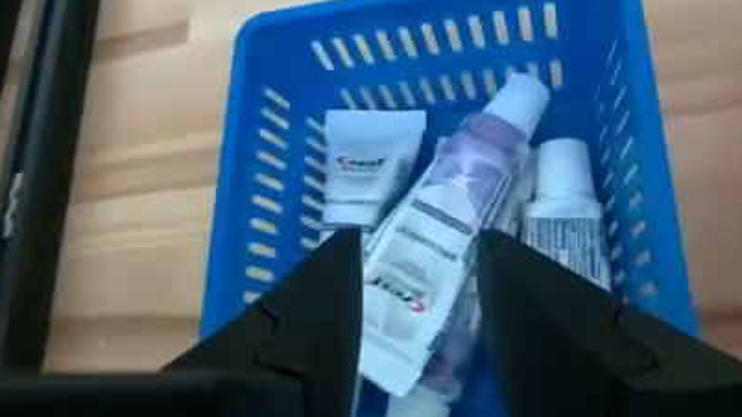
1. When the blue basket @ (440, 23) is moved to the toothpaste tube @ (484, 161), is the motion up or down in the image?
down
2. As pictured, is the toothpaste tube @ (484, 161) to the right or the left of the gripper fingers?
right
